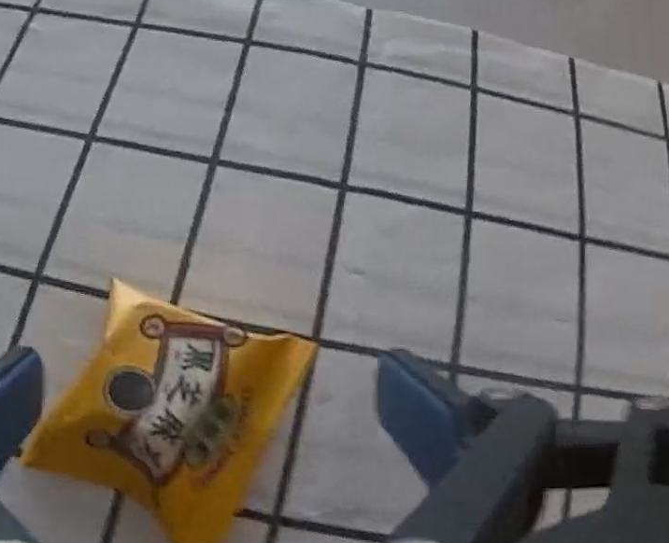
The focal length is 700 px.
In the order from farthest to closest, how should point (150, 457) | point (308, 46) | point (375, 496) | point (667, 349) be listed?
point (308, 46)
point (667, 349)
point (375, 496)
point (150, 457)

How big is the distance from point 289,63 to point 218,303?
0.277 feet

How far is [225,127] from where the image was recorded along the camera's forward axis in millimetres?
203

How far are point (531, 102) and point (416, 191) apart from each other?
2.28 inches

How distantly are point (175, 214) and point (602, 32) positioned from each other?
6.96 inches

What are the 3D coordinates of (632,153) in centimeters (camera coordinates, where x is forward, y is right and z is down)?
(22.3, 10.4, -3.8)

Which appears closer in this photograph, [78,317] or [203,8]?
[78,317]

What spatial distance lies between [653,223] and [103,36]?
193mm

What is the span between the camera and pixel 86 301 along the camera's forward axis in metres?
0.176

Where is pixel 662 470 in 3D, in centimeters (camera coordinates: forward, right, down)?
(8.3, 4.4, 2.7)

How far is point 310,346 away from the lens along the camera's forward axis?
0.165 m

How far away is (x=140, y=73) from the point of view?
207 millimetres

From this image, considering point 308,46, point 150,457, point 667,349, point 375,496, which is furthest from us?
point 308,46

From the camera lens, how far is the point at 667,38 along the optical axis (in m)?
0.251

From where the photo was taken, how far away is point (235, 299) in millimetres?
183

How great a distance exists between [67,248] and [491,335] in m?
0.119

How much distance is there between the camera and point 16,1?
0.695 feet

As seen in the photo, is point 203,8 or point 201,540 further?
point 203,8

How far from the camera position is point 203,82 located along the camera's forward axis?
0.209 metres

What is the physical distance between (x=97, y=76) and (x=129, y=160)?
3.4cm

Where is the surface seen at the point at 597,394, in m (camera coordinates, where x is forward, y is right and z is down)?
(0.188, 0.076, 0.036)

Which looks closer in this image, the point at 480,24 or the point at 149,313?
the point at 149,313

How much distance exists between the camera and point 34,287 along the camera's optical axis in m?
0.175
